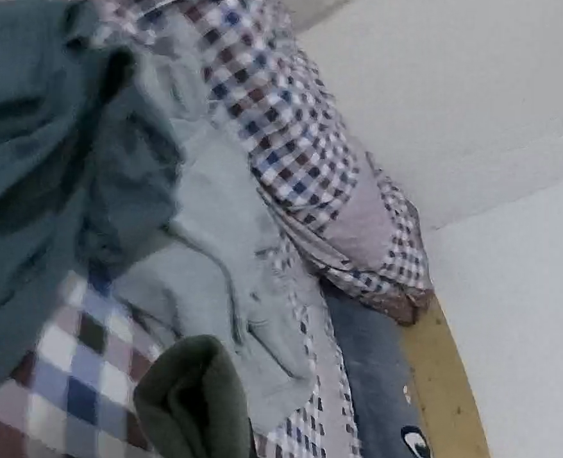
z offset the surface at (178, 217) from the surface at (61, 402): 14.1 cm
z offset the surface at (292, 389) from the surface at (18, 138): 32.4 cm
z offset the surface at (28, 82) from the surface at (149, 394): 6.2 cm
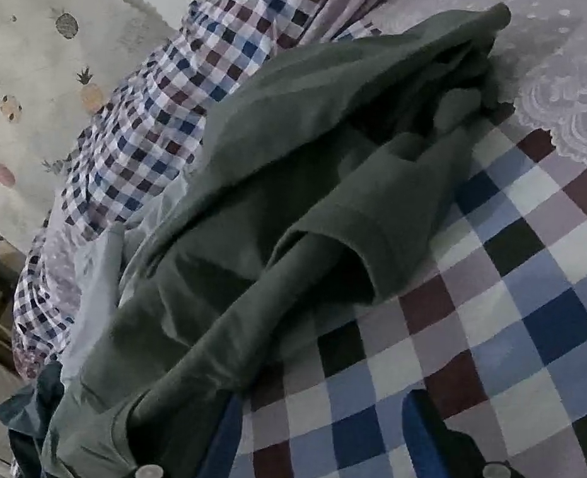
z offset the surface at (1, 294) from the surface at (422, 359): 111.5 cm
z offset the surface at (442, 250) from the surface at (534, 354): 6.6 cm
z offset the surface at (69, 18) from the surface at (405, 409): 80.5 cm
